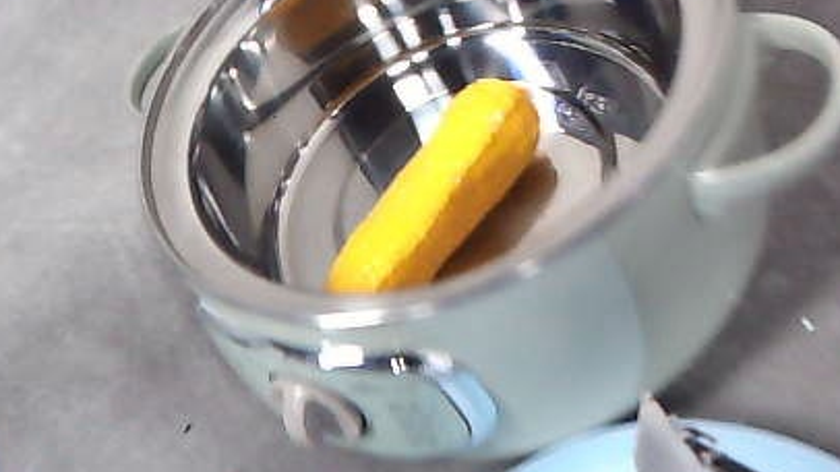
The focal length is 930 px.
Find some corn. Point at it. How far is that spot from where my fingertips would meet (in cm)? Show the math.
Where the fingertips would meet: at (322, 441), depth ≈ 13.4 cm
Corn: at (435, 183), depth ≈ 39.1 cm
Ahead = object depth - fingertip depth = 39.1 - 13.4 = 25.7 cm
Right of the fingertips ≈ 4.7 cm
Down from the fingertips ≈ -5.9 cm
Distance = √(ahead² + right² + down²) = √(25.7² + 4.7² + (-5.9)²) = 26.8 cm
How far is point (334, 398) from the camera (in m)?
0.337
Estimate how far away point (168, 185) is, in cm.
39.1
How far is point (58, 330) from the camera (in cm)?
55.9
